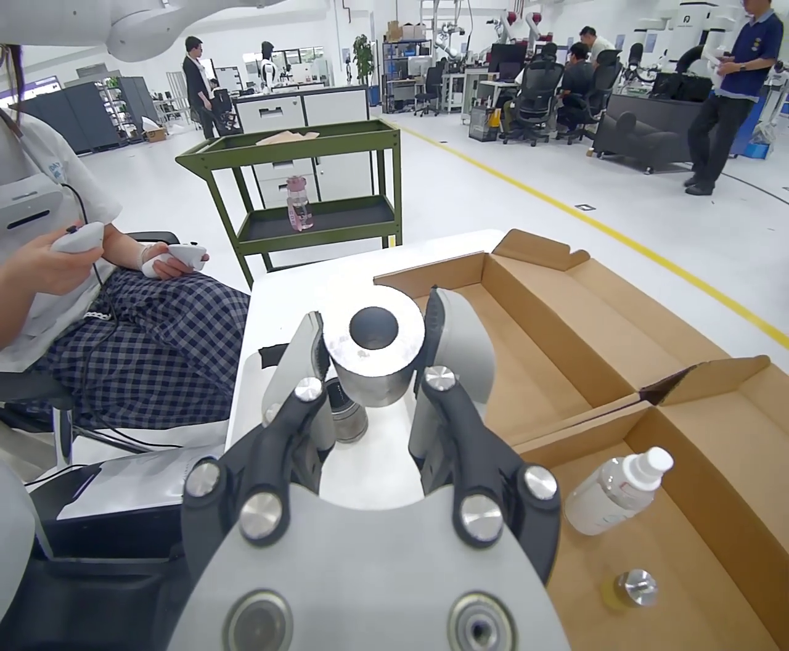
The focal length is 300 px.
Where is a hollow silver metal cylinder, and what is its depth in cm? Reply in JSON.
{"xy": [382, 360], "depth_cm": 10.5}
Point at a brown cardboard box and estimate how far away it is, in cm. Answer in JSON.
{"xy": [576, 338], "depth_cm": 35.2}
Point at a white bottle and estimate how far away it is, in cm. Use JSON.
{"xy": [620, 489], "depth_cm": 19.4}
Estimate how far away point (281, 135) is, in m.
1.075
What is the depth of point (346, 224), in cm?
124.5
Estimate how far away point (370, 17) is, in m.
4.898
